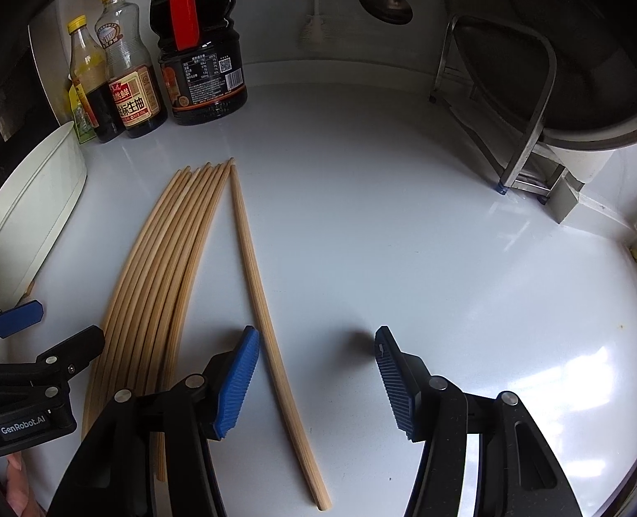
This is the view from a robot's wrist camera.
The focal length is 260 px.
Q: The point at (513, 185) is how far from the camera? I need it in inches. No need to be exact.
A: 7 inches
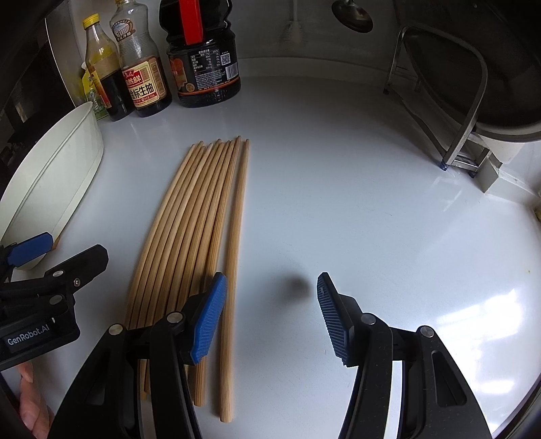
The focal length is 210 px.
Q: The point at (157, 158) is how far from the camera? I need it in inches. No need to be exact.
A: 8 inches
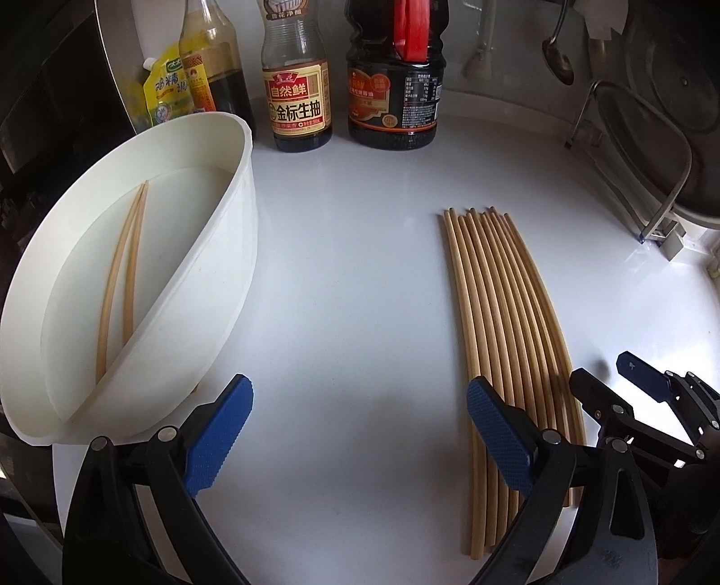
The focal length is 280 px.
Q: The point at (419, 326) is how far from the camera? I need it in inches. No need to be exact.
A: 6 inches
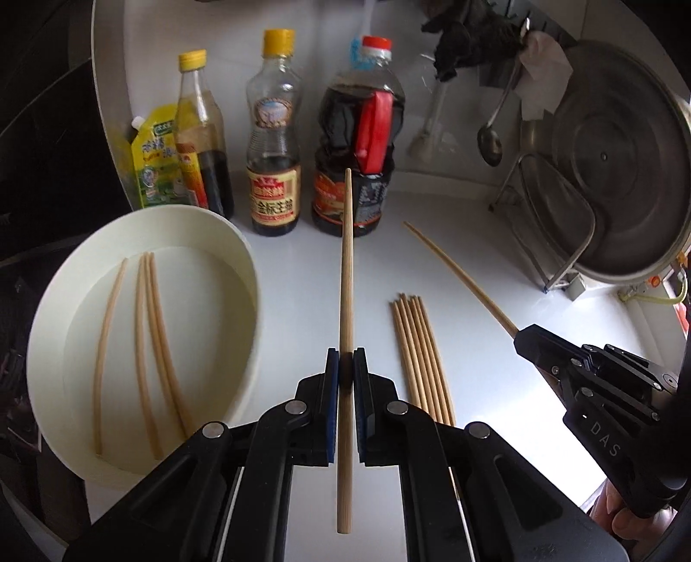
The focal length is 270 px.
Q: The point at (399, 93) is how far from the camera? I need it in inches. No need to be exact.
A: 9 inches
